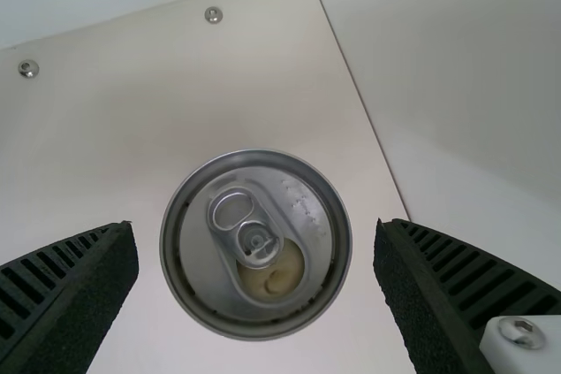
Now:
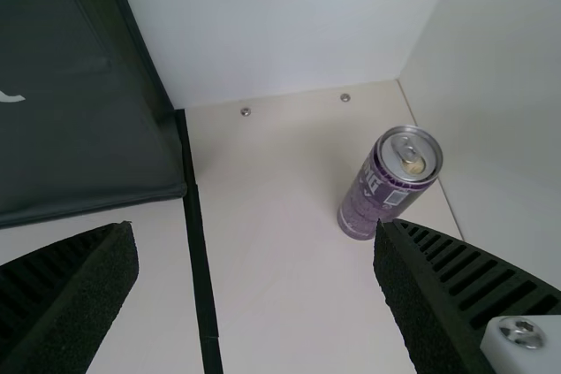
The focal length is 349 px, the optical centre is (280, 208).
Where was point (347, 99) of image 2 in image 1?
[218, 18]
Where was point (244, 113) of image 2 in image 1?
[25, 73]
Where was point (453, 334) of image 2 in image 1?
on the gripper
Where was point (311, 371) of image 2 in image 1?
out of view
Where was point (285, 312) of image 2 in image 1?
out of view
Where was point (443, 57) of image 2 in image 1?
out of view
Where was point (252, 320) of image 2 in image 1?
out of view
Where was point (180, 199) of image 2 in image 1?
out of view
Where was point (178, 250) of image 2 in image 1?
out of view
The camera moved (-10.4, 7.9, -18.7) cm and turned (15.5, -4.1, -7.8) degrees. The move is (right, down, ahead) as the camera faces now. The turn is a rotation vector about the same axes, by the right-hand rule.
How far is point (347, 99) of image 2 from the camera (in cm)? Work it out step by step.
Same point in image 1: (218, 18)
Lens distortion: small
Corrected for the turn = (218, 18) rotated by (-15.5, 4.1, 7.8) degrees = (266, 124)
Shift in x = 266 − 347 = -81 px
Pixels from centre = 266 − 280 = -14 px
Depth = (focal length × move right − pixels from centre × move ahead) / shift = (349 × (-10.4) − (-14) × (-18.7)) / (-81) = (-3629.6 − 261.8) / (-81) = -3891.4 / (-81) = 48.0 cm
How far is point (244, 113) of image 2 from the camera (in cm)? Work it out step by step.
Same point in image 1: (25, 73)
Lens distortion: small
Corrected for the turn = (25, 73) rotated by (-15.5, 4.1, 7.8) degrees = (90, 149)
Shift in x = 90 − 244 = -154 px
Pixels from centre = 90 − 280 = -190 px
Depth = (focal length × move right − pixels from centre × move ahead) / shift = (349 × (-10.4) − (-190) × (-18.7)) / (-154) = (-3629.6 − 3553) / (-154) = -7182.6 / (-154) = 46.6 cm
